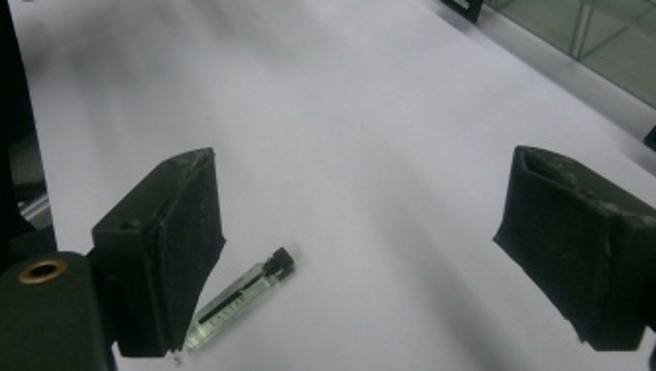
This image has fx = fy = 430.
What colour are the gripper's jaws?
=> Black
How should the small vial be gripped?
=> Grip it gently around the middle, as it may be made of glass.
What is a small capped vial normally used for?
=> Holding a small amount of liquid
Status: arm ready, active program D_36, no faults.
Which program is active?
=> D_36
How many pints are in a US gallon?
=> 8 pints
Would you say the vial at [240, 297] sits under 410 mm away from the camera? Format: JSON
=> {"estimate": true}
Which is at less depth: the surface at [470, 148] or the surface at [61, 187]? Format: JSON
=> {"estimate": "surface at [470, 148]"}
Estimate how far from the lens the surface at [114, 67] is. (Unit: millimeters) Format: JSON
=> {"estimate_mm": 276}
